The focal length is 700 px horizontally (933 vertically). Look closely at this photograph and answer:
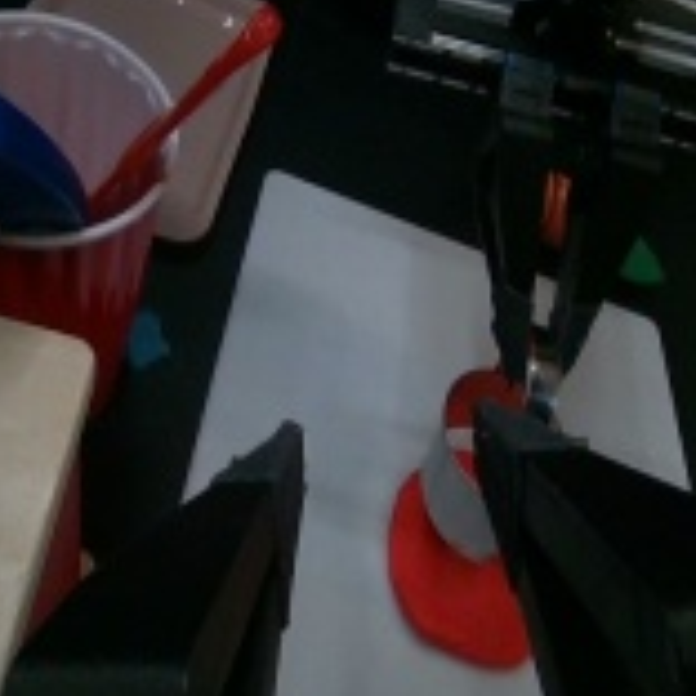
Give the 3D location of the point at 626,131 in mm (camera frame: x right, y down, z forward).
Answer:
(97, -57, 237)

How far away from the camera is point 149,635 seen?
77 mm

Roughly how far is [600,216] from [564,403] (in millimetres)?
161

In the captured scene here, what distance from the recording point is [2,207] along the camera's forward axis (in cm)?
20.0

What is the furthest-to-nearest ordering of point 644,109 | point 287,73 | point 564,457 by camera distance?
point 287,73 → point 644,109 → point 564,457

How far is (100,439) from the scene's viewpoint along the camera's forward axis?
12.02 inches

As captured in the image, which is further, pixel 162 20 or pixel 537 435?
pixel 162 20

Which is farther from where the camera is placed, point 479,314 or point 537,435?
point 479,314

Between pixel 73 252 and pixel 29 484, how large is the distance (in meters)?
0.068

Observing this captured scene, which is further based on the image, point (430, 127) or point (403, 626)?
point (430, 127)

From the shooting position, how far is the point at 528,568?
0.121 metres

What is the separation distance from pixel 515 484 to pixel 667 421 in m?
0.329

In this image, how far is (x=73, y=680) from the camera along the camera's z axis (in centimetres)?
7.2

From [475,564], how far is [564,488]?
0.720ft

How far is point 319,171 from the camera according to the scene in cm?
43.9

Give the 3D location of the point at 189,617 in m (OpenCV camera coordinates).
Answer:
(-0.018, 0.023, 0.080)

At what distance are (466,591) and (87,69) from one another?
0.739 ft

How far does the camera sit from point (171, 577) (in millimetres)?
88

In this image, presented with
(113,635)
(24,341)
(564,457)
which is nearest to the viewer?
(113,635)

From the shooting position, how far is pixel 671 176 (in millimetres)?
560

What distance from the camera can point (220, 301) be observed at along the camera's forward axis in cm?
36.5

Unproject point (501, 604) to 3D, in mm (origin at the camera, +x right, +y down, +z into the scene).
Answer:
(69, 85, 308)

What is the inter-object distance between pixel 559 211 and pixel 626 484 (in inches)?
13.92
